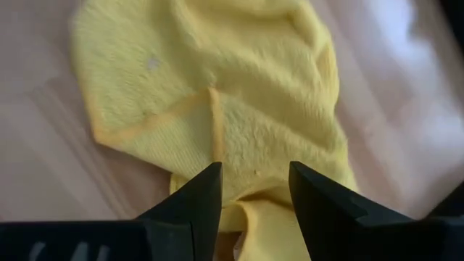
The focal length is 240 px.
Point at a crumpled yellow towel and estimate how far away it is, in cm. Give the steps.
Position in the image: (239, 109)
Edge pixels: (92, 130), (343, 130)
Apparent size = 343 - 92 = 251 px
Actual size ≈ 16.4 cm
Distance = focal length · actual size / apparent size = 240 · 16.4 / 251 = 15.7 cm
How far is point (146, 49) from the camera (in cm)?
15.1
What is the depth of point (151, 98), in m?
0.153
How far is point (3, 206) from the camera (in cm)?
13.8
